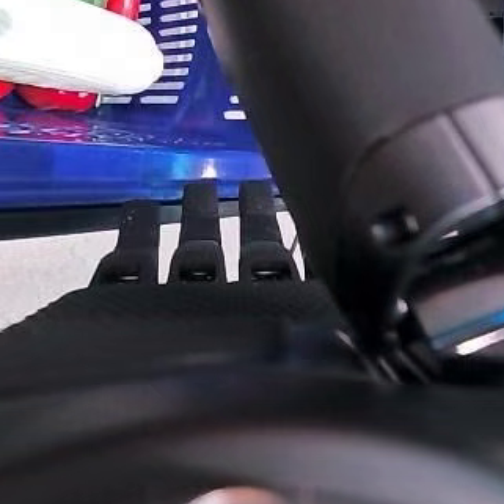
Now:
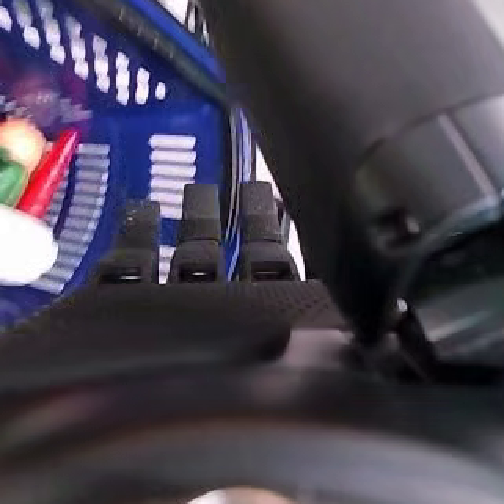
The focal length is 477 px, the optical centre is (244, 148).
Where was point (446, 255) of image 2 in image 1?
on the gripper
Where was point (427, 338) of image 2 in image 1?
on the gripper
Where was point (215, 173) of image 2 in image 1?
out of view
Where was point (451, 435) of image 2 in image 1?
on the gripper
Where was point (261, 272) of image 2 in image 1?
on the gripper
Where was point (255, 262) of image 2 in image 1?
on the gripper
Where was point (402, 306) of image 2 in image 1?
on the gripper
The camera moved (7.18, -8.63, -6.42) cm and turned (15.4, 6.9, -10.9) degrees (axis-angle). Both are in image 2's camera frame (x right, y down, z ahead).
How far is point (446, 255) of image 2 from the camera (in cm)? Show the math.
Same point in image 1: it moves with the camera, so can't triangulate
Estimated depth ≈ 5.6 cm
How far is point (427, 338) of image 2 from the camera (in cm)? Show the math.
Same point in image 1: it moves with the camera, so can't triangulate
Estimated depth ≈ 5.4 cm
